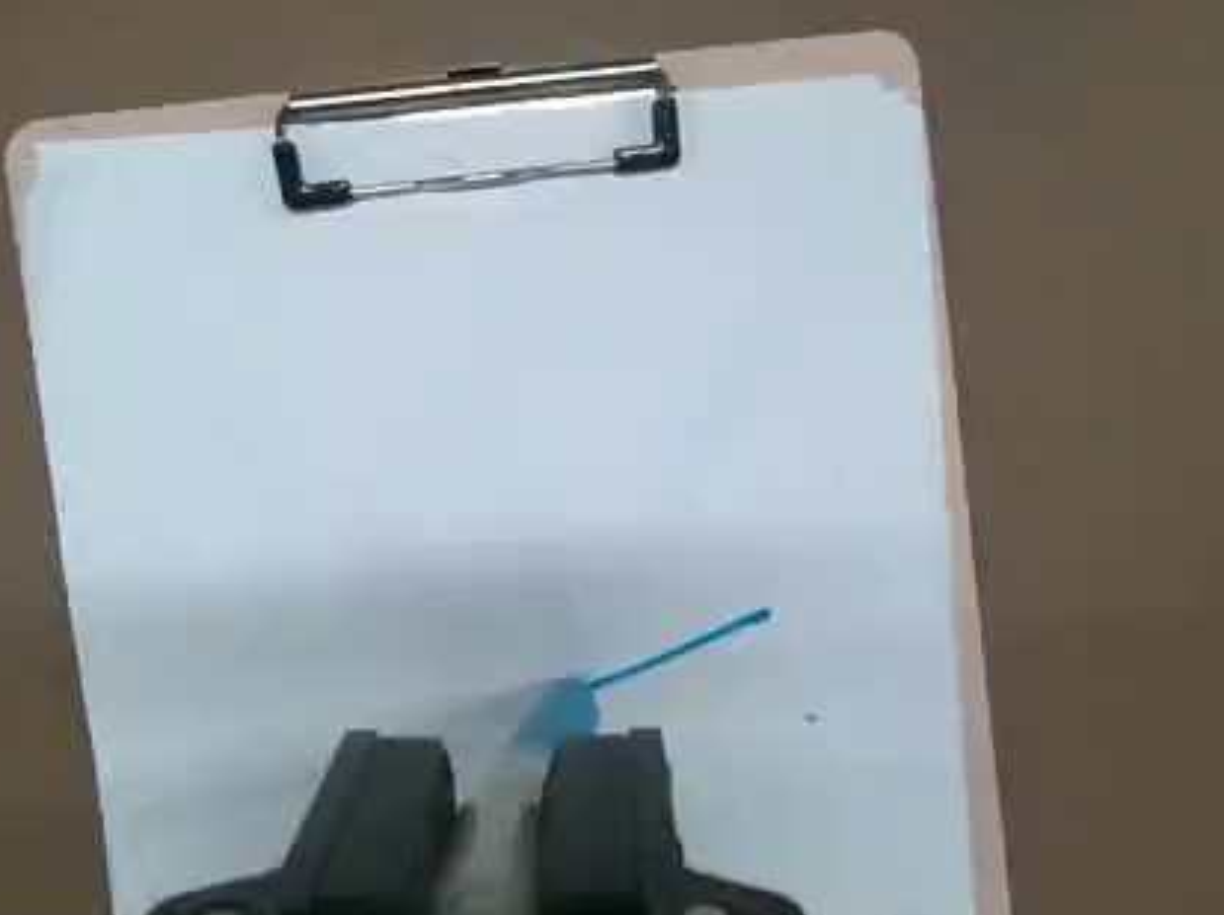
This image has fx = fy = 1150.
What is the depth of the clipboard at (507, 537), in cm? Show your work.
Real size: about 22.1 cm
Endpoints: (65, 584), (964, 489)
Apparent size = sqrt((964 - 65)^2 + (584 - 489)^2) = 904 px
Distance = focal length * real size / apparent size = 1150 * 22.1 / 904 = 28.1 cm
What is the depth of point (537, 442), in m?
0.28
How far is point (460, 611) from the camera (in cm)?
27.9
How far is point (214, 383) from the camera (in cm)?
27.2
